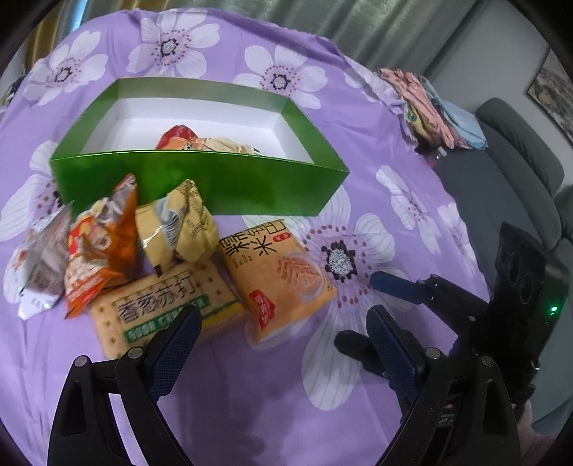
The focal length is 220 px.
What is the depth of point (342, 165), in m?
0.21
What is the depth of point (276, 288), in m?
0.15
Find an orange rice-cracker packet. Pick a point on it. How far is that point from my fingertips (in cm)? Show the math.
Where the fingertips would meet: at (284, 302), depth ≈ 13.1 cm
Orange rice-cracker packet: at (281, 285), depth ≈ 15.1 cm
Forward = object depth − fingertip depth = 15.1 − 13.1 = 2.0 cm
Right of the fingertips ≈ -0.2 cm
Down from the fingertips ≈ -0.7 cm
Distance = √(forward² + right² + down²) = √(2.0² + (-0.2)² + (-0.7)²) = 2.1 cm
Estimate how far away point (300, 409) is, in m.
0.12
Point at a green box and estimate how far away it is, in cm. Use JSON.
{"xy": [130, 115], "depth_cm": 22.2}
